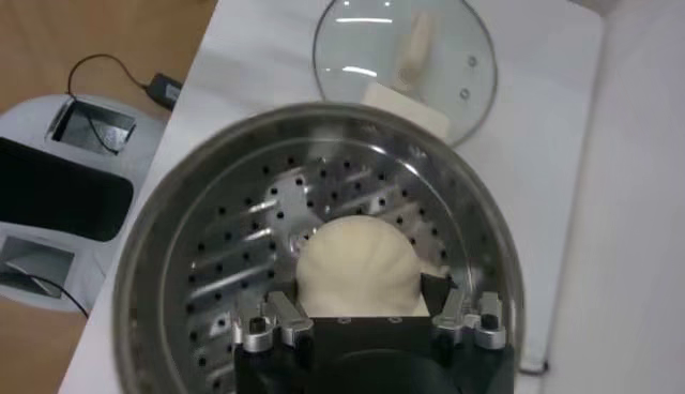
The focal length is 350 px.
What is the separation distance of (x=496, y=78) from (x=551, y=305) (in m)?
0.342

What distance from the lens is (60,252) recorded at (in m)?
0.911

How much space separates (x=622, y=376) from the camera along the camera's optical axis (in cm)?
37.8

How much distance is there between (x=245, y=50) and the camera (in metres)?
0.512

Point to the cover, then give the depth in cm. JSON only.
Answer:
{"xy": [407, 65], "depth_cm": 47.0}

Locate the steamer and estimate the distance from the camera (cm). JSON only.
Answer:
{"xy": [215, 214], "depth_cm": 32.0}

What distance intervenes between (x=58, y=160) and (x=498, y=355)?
38.74 inches

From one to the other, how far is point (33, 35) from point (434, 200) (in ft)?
5.133

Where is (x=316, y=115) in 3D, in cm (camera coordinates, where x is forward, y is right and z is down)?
(27.9, -2.3, -7.0)

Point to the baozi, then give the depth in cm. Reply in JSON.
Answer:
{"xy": [359, 268], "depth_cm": 22.3}

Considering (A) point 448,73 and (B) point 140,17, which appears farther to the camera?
(B) point 140,17

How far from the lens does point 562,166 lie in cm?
53.7

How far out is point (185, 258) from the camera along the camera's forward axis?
0.311 metres

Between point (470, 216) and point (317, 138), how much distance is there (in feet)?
0.502

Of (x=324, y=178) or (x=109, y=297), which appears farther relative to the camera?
(x=109, y=297)

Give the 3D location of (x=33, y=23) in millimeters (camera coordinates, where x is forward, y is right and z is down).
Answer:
(1213, -1079, -625)

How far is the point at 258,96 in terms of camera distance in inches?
19.78

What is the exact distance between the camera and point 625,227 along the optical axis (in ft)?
1.455

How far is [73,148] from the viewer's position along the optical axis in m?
0.928

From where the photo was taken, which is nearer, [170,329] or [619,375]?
[170,329]
